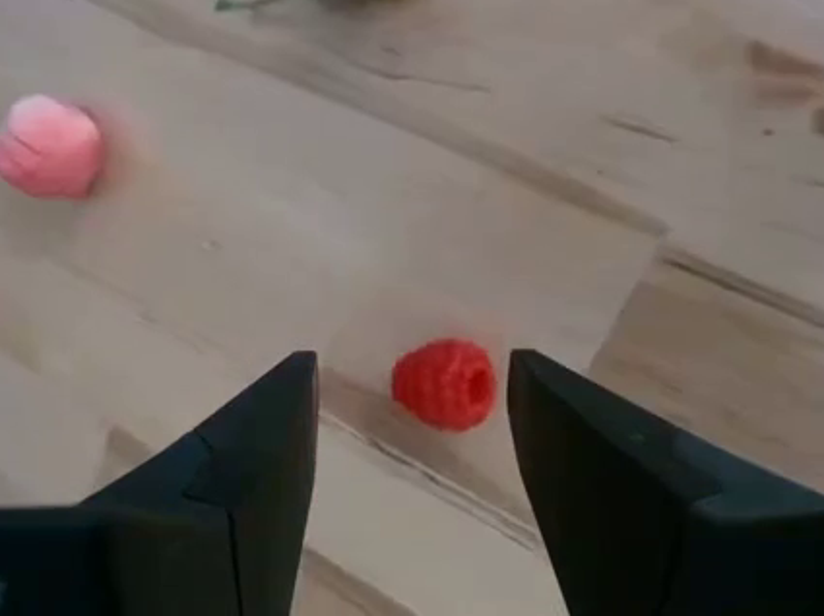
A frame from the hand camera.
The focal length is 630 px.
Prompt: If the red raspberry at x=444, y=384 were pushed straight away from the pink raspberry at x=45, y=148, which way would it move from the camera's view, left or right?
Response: right

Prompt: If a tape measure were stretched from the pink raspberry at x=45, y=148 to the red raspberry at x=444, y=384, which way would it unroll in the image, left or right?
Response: right

